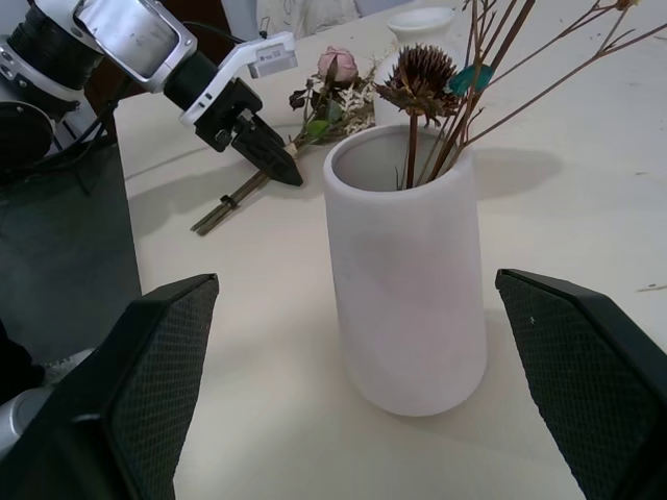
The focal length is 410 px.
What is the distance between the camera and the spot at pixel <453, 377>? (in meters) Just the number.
0.194
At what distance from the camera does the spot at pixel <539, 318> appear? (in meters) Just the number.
0.083
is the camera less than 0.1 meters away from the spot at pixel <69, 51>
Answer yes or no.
no
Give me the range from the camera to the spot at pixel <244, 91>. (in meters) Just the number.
0.364
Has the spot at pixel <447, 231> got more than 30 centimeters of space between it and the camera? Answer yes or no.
no
